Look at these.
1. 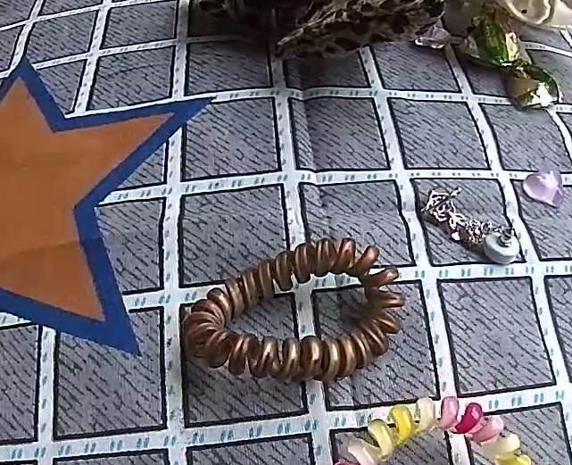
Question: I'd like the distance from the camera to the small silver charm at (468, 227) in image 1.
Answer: I'd say 0.179 m.

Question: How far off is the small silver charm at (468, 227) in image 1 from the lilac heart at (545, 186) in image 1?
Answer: approx 0.043 m

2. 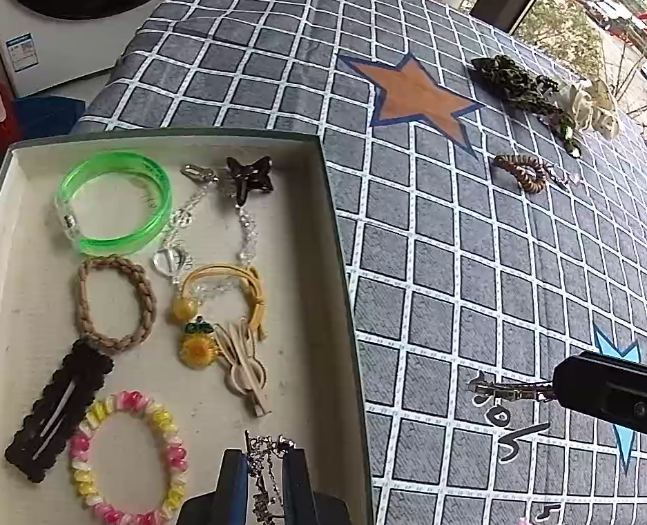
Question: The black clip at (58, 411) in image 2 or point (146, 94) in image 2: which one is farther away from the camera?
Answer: My answer is point (146, 94) in image 2.

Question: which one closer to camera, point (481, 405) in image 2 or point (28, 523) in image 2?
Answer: Point (28, 523) in image 2, I think.

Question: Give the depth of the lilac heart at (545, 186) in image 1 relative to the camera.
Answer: Maybe 0.193 m.

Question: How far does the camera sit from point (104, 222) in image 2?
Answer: 0.246 m, roughly.

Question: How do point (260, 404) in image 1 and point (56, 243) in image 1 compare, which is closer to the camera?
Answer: Closer: point (260, 404) in image 1

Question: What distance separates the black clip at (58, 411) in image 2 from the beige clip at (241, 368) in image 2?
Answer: About 0.105 m apart.

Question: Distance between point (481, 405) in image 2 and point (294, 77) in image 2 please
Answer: Estimated: 0.307 m.

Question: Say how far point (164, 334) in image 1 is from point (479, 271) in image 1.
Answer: That's roughly 0.101 m.

